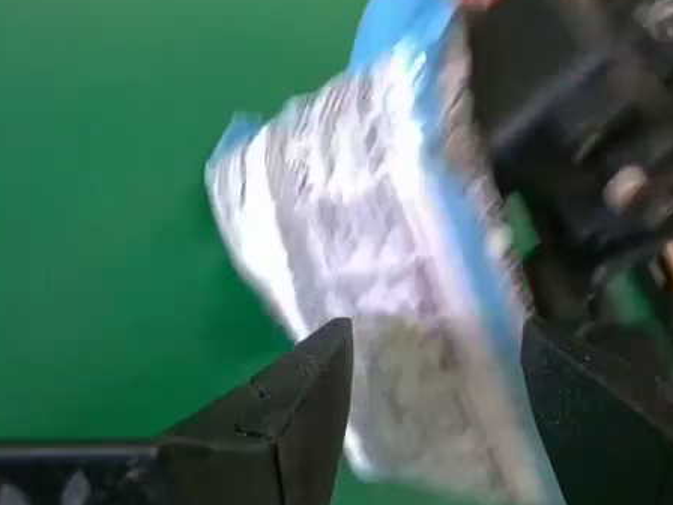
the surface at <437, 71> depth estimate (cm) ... 11.0
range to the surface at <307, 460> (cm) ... 7.2
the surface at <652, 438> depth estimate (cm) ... 5.6
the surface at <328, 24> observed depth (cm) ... 25.3
